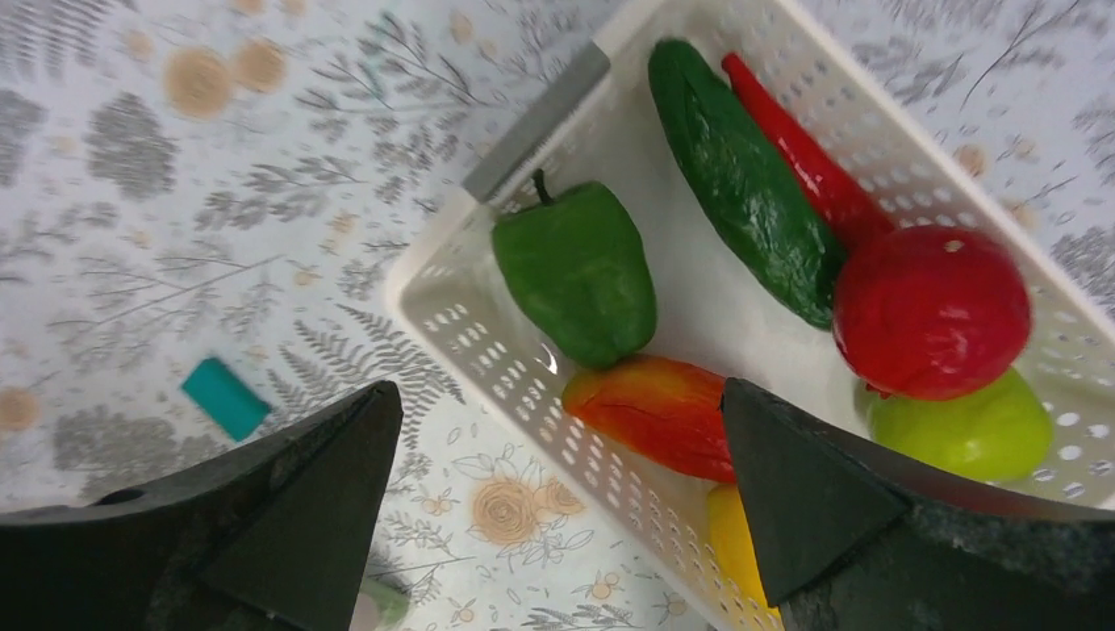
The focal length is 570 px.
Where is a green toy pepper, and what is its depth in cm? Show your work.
Pixel: (567, 243)
Edge pixels: (514, 300), (639, 234)
Apparent span = √((639 − 514)² + (300 − 234)²) = 141 px
Actual span ≈ 6.6 cm
Depth = focal length × actual span ÷ apparent span = 570 × 6.6 ÷ 141 = 26.7 cm
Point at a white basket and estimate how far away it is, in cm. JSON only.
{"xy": [822, 88], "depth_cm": 24.6}
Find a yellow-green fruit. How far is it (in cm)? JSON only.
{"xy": [977, 434], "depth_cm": 25.0}
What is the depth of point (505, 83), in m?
0.316
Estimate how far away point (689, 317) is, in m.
0.320
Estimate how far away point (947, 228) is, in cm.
22.8
